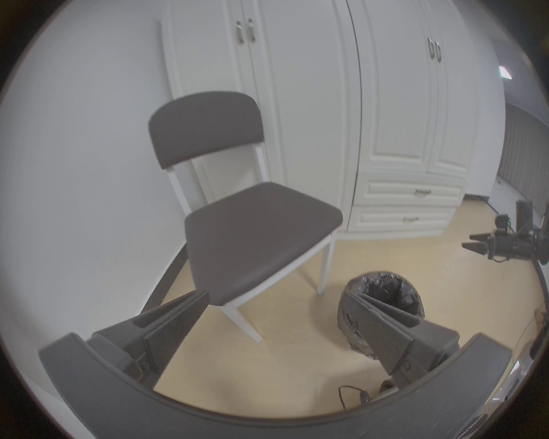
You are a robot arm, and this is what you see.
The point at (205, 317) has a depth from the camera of 577 mm.
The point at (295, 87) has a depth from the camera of 433 mm.
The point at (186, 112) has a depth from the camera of 348 mm.
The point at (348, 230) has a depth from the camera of 799 mm.
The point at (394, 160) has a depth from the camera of 523 mm.
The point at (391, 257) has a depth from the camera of 689 mm.
